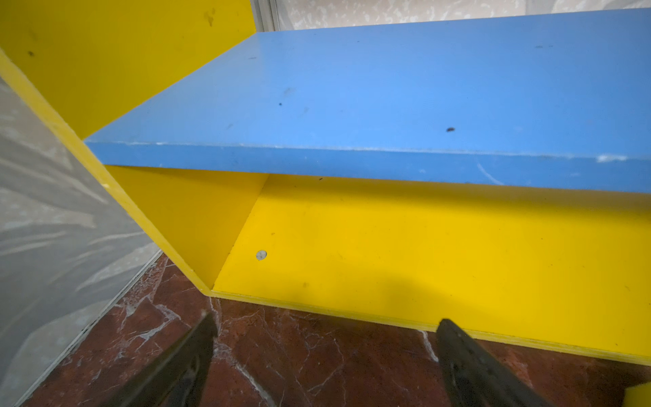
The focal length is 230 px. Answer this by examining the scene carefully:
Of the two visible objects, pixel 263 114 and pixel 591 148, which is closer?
pixel 591 148

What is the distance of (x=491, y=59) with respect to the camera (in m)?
0.127

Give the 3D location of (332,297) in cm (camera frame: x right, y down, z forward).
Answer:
(0.6, 7.0, 17.9)

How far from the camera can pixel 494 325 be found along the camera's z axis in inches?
6.19

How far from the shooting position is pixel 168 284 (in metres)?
0.210

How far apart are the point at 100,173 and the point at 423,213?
239 millimetres

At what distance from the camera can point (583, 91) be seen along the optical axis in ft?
0.308

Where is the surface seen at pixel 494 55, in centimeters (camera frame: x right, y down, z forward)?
(9.9, -8.0, 13.3)

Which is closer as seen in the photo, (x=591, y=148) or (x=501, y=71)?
(x=591, y=148)

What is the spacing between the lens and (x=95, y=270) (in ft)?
0.774

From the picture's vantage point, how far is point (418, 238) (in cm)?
20.7

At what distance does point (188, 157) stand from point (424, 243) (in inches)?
7.47

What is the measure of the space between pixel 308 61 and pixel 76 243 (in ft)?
0.884

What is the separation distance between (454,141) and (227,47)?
0.201m

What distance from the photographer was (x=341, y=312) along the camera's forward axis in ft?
0.572

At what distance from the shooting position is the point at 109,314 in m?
0.195

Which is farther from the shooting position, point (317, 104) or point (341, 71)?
point (341, 71)

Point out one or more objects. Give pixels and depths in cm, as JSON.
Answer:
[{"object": "blue board", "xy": [388, 88], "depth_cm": 11.3}]
